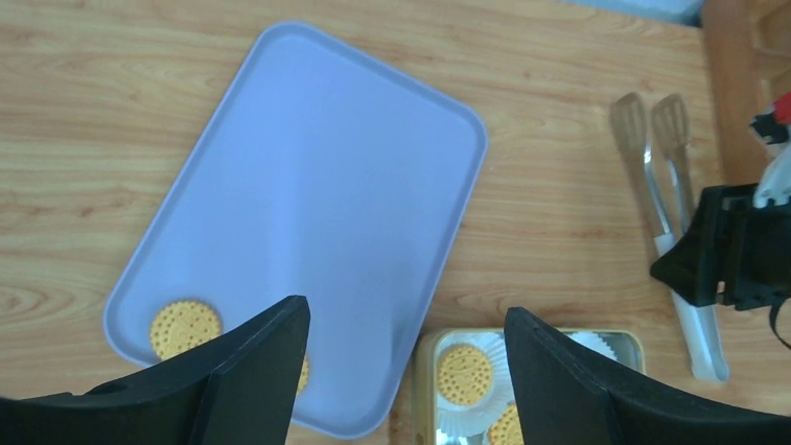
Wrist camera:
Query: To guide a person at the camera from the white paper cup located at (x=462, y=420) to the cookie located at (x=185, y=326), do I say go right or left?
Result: Left.
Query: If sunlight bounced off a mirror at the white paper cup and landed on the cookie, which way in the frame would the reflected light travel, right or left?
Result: Left.
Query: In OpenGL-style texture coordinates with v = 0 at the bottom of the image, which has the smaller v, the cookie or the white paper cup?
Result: The white paper cup.
